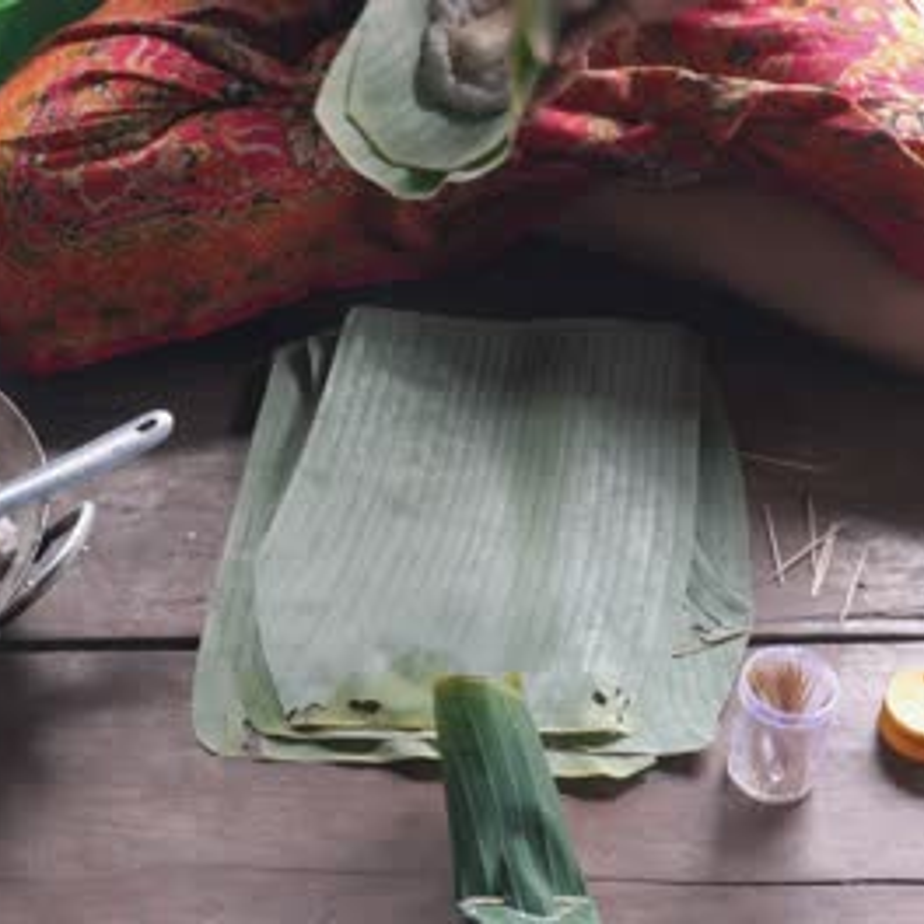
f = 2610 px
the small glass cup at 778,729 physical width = 4.7 cm.
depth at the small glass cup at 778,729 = 133.7 cm.
